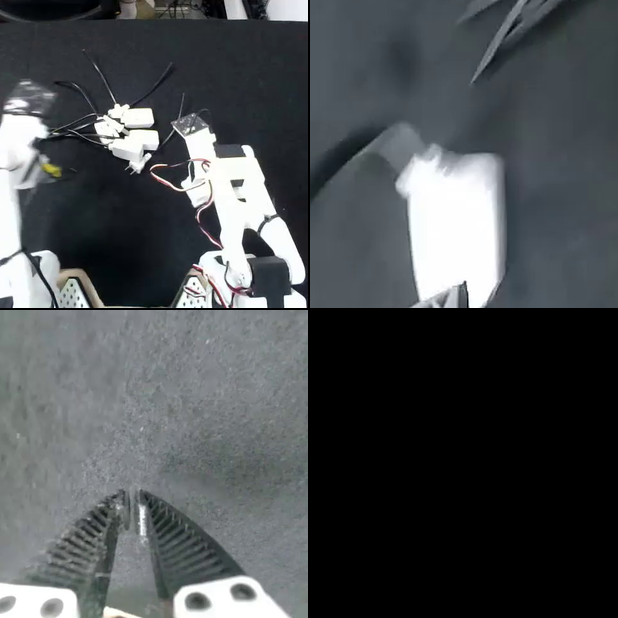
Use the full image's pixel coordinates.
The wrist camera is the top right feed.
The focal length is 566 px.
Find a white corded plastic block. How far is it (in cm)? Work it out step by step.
Position in the image: (456, 228)
Edge pixels: (409, 231), (505, 231)
Apparent size = 505 - 409 = 96 px
True size ≈ 4.1 cm
Distance from the camera = focal length · true size / apparent size = 566 · 4.1 / 96 = 24.2 cm
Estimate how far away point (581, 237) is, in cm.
22.0
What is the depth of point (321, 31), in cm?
23.9
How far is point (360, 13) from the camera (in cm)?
23.4
